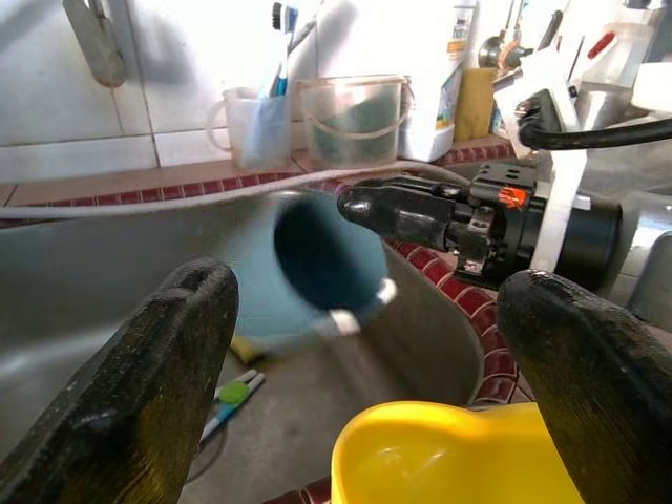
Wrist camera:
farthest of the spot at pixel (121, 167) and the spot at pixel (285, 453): spot at pixel (121, 167)
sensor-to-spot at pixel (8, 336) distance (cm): 39.0
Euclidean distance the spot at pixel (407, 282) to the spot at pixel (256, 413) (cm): 18.7
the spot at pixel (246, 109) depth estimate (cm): 42.8
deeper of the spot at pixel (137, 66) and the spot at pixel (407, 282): spot at pixel (137, 66)
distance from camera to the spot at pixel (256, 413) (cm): 38.8
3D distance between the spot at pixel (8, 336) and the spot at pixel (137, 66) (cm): 28.6
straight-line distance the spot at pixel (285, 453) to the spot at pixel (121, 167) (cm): 33.8
